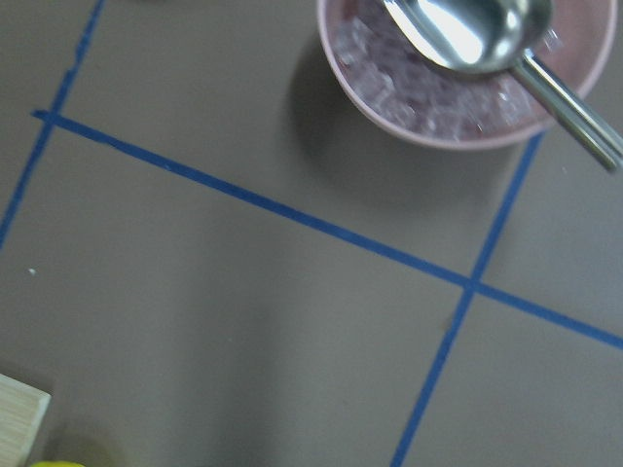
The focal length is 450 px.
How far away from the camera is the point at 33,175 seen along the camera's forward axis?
39.5 cm

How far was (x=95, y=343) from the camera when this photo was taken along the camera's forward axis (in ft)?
1.303

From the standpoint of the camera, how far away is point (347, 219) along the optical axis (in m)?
0.395

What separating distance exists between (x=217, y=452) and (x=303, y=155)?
0.274 m

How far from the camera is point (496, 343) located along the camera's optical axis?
396 mm

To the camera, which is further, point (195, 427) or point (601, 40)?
point (195, 427)

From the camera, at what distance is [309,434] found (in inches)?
15.64

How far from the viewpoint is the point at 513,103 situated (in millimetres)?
337

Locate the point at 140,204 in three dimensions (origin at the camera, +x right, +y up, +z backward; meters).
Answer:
(-0.151, 0.024, -0.396)

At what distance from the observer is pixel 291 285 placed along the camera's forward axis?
15.60 inches

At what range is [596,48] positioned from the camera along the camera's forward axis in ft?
1.039

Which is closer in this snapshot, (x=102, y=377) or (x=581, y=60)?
(x=581, y=60)

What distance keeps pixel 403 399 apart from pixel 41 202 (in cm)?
36.3

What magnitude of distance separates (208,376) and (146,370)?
55 mm

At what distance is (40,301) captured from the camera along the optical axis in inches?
15.59

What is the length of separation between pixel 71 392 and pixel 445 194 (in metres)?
0.374

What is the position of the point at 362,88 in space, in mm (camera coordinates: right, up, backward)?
(38, 109, -342)

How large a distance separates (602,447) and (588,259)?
167 mm

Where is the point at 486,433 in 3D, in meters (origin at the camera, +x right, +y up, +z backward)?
(0.153, -0.178, -0.397)

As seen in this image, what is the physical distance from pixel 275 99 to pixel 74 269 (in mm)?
232

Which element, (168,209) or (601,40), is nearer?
(601,40)
